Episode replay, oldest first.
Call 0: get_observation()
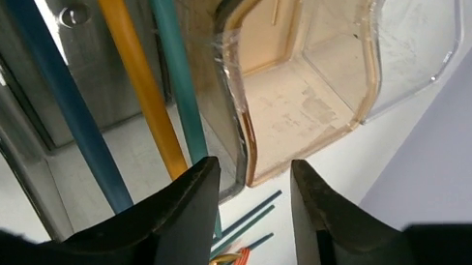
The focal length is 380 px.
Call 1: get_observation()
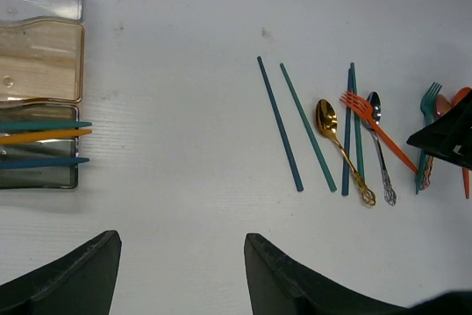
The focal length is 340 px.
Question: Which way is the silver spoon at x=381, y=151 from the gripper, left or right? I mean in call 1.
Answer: right

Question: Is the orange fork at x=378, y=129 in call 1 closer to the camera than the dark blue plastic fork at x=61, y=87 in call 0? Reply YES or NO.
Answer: NO

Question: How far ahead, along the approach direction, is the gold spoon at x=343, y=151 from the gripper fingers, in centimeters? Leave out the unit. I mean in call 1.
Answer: 26.8

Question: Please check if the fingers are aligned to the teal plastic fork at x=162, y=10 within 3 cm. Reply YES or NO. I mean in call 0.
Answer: NO

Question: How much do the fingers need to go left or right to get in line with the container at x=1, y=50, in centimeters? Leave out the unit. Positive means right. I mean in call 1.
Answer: -20.1

